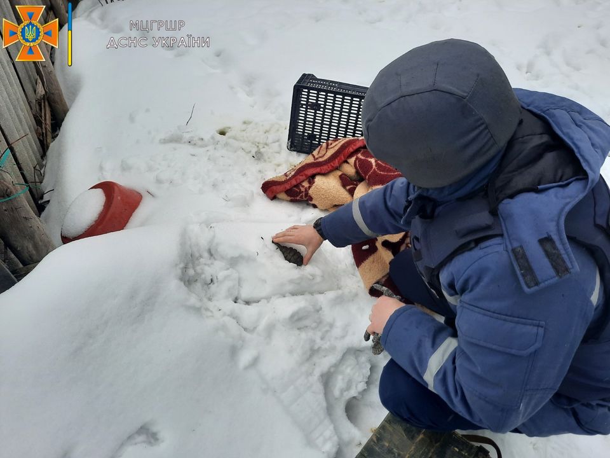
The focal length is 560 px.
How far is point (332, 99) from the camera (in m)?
2.046
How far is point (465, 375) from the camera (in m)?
1.126
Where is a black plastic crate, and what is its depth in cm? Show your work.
Pixel: (323, 112)
Endpoints: (288, 136), (364, 86)
Size in pixels = sqrt((364 - 288)^2 + (136 - 86)^2) = 91 px
Actual size: about 33.9 cm
Depth = focal length * actual size / size in pixels = 560 * 33.9 / 91 = 208.6 cm
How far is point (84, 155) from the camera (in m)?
2.089
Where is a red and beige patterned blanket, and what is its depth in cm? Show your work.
Pixel: (338, 189)
Endpoints: (312, 152), (398, 292)
Size in pixels = sqrt((398 - 312)^2 + (292 - 152)^2) = 164 px
Actual size: about 56.3 cm
Depth = focal length * actual size / size in pixels = 560 * 56.3 / 164 = 192.2 cm
